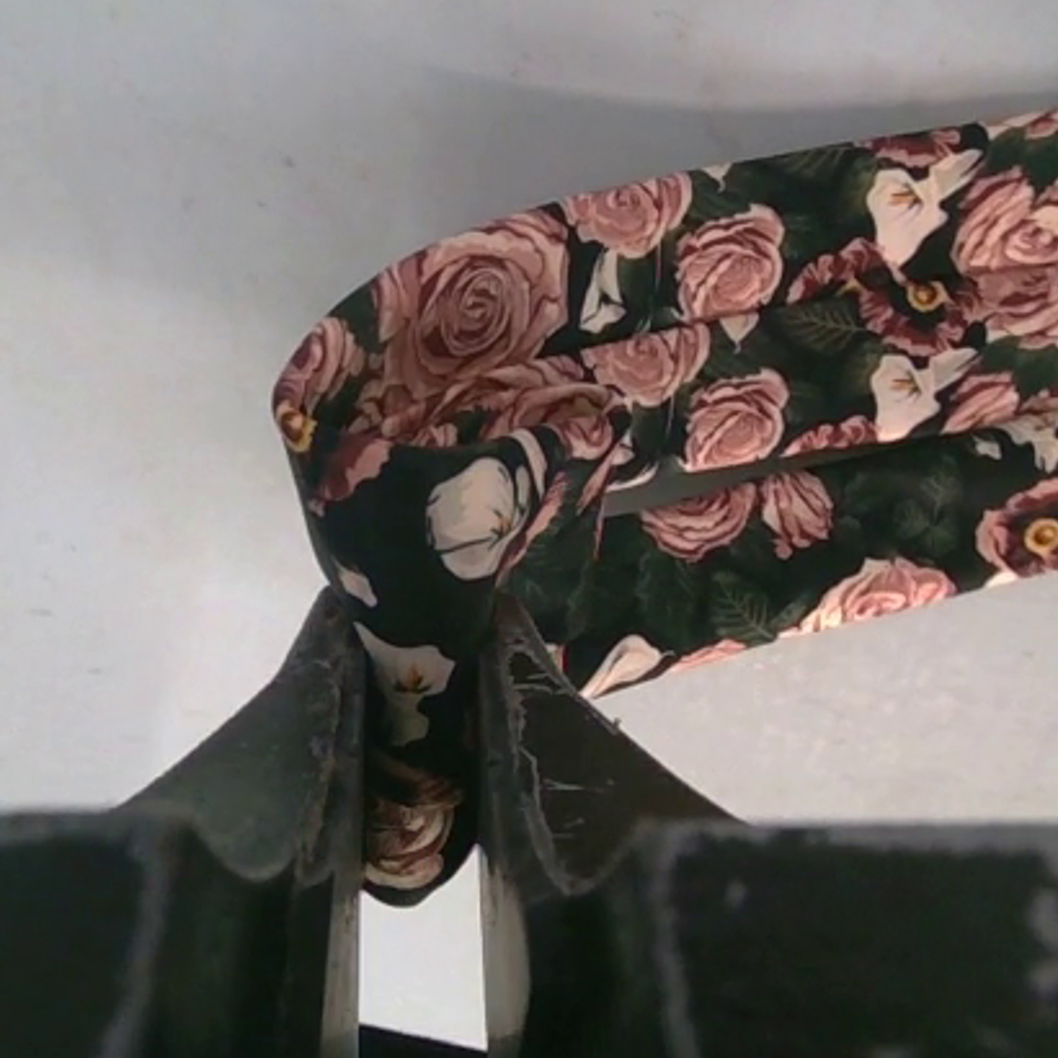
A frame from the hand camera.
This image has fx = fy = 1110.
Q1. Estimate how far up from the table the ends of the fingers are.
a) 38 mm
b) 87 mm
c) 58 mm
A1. c) 58 mm

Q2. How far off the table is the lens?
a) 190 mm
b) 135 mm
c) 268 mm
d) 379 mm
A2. a) 190 mm

